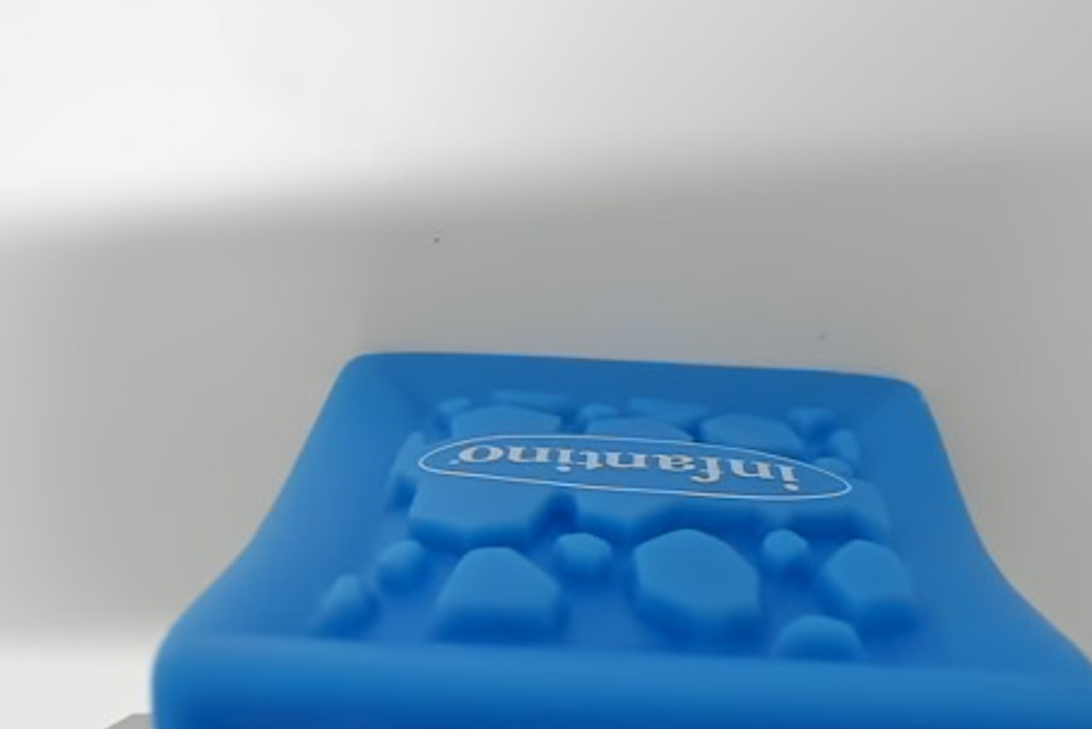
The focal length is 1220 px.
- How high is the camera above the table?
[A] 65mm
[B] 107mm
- [B] 107mm
